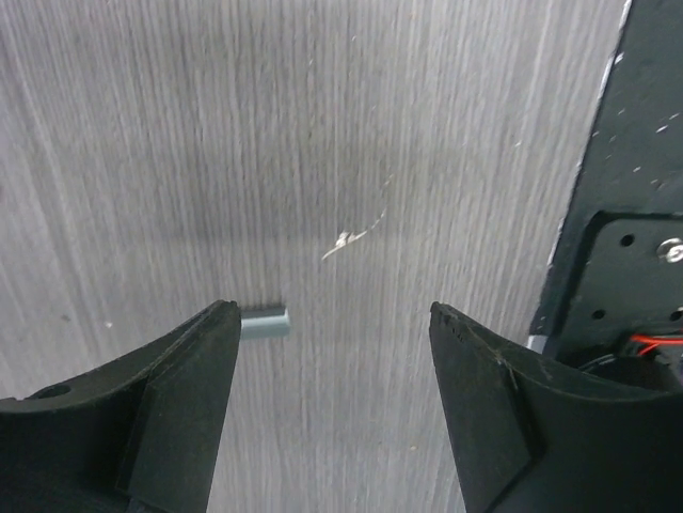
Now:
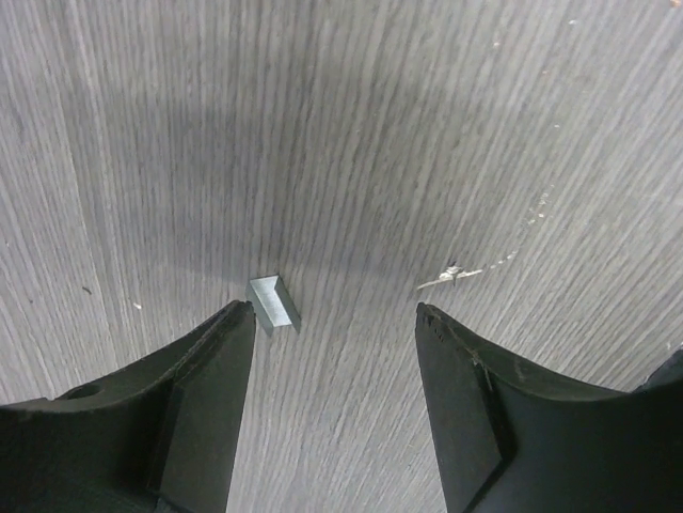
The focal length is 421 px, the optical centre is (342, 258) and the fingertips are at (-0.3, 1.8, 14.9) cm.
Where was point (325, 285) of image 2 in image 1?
[250, 270]
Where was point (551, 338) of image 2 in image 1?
[445, 280]
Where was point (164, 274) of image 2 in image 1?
[124, 289]
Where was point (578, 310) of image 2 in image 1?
[455, 250]
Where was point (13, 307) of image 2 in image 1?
[6, 348]
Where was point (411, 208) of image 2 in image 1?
[295, 192]
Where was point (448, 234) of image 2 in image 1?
[330, 206]
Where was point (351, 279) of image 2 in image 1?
[269, 261]
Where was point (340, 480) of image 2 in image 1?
[324, 476]
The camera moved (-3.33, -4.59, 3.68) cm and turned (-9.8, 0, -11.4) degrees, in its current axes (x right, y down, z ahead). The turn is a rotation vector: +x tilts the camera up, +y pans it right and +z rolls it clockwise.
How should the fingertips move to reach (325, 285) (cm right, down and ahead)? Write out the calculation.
Match in image 1: (250, 270)
Lens distortion: small
Corrected for the turn = (250, 270) rotated by (9.8, 0, 11.4) degrees = (255, 179)
Shift in y = 179 - 285 = -106 px
Pixels from centre = 179 - 258 = -79 px
Depth = (focal length · move down - pixels from centre · move ahead) / shift = (421 · (-4.59) - (-79) · 3.68) / (-106) = (-1932.39 - (-290.72)) / (-106) = -1641.67 / (-106) = 15.5 cm
Right of the camera = (x - centre x) · depth / focal length = (325 - 342) · 15.5 / 421 = -0.6 cm
Down from the camera = (y - centre y) · depth / focal length = (285 - 258) · 15.5 / 421 = 1.0 cm
Offset = (right, down, depth) - fingertips = (-0.6, 1.0, 15.5) - (-0.3, 1.8, 14.9) = (-0.3, -0.8, 0.6) cm
Between the fingers? maybe
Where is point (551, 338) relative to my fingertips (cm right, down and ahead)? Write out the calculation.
Match in image 1: (445, 280)
Lens distortion: small
Corrected for the turn = (445, 280) rotated by (9.8, 0, 11.4) degrees = (446, 228)
Shift in y = 228 - 338 = -110 px
Pixels from centre = 228 - 258 = -30 px
Depth = (focal length · move down - pixels from centre · move ahead) / shift = (421 · (-4.59) - (-30) · 3.68) / (-110) = (-1932.39 - (-110.4)) / (-110) = -1821.99 / (-110) = 16.6 cm
Right of the camera = (x - centre x) · depth / focal length = (551 - 342) · 16.6 / 421 = 8.2 cm
Down from the camera = (y - centre y) · depth / focal length = (338 - 258) · 16.6 / 421 = 3.2 cm
Offset = (right, down, depth) - fingertips = (8.2, 3.2, 16.6) - (-0.3, 1.8, 14.9) = (8.5, 1.4, 1.7) cm
Between the fingers? no
